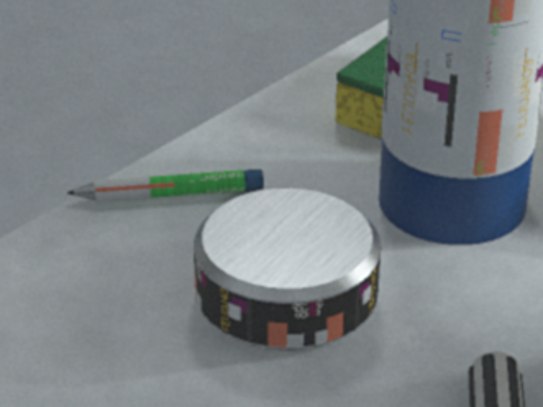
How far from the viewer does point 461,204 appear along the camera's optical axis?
71.0cm

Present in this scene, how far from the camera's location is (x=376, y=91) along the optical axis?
0.787 metres

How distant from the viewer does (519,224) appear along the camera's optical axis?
2.418ft

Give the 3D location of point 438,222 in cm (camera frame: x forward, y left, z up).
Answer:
(71.8, -8.2, -0.9)

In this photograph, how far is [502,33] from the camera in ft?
2.161

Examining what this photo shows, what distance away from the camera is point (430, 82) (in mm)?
678

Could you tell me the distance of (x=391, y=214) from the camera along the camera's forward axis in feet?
2.417

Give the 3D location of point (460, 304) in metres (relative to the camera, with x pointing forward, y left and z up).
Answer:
(0.686, -0.088, -0.047)

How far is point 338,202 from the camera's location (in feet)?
2.272

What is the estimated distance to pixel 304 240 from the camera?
668mm
